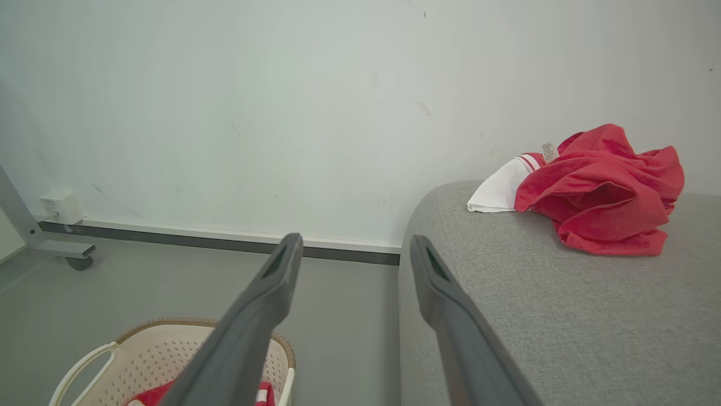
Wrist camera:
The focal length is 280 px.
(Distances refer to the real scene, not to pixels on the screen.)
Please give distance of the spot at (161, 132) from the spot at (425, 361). about 77 cm
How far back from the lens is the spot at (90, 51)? about 58 cm
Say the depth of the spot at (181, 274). about 76 cm
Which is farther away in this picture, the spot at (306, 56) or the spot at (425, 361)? the spot at (306, 56)
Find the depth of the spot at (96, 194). about 79 cm
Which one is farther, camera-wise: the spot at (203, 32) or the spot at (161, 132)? the spot at (161, 132)
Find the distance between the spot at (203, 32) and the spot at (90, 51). about 29 cm
